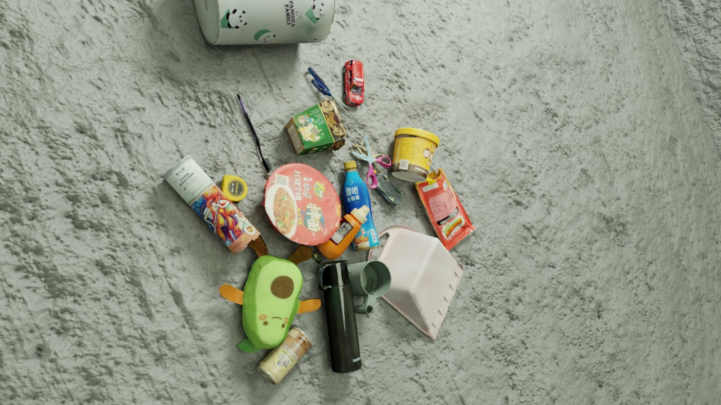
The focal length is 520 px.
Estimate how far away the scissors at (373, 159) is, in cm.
129.2
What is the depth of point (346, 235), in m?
1.158
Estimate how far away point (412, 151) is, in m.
1.281
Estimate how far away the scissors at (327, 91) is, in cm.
125.2
